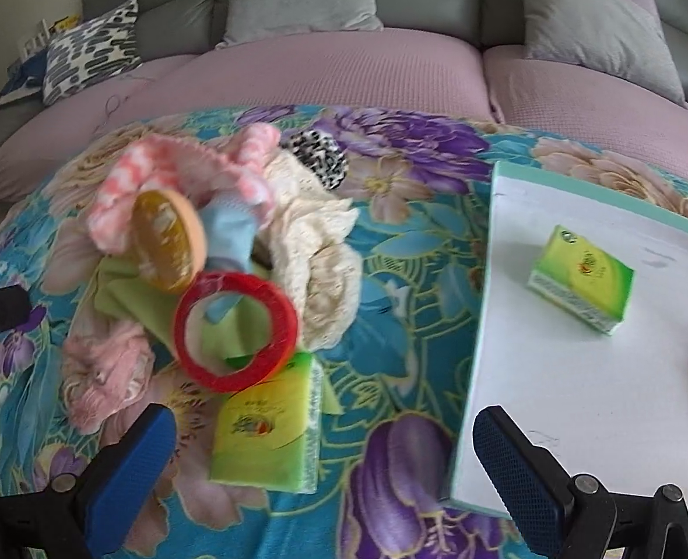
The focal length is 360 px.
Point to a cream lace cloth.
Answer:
[320,263]

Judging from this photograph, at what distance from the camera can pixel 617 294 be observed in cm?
16.5

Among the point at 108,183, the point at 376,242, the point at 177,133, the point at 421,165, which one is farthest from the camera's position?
the point at 177,133

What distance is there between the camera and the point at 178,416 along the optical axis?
175 mm

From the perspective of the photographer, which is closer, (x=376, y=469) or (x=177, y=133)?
(x=376, y=469)

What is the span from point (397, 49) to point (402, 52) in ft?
0.053

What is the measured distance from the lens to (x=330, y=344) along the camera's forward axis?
0.636 feet

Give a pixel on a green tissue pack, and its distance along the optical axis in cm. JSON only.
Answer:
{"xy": [269, 420], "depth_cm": 14.7}

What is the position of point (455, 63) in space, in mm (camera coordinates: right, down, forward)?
(204, -388, 537)

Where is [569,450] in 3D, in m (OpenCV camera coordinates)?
(0.117, 0.084, 0.141)

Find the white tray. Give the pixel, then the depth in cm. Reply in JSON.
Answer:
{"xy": [606, 404], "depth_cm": 15.1}

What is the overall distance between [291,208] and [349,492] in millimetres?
153

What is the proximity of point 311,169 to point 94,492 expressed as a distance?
24.1 cm

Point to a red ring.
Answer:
(237, 330)

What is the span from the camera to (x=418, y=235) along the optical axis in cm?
24.5

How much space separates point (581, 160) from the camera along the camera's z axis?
0.978 ft

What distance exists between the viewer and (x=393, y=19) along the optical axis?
72.3 centimetres

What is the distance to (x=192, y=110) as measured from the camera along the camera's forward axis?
18.37 inches

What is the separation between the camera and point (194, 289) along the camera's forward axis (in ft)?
0.492

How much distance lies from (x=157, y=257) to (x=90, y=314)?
0.460 feet

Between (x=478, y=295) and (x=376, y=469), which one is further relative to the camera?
(x=478, y=295)

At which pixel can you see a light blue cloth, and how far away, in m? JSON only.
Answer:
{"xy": [230, 231], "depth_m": 0.163}
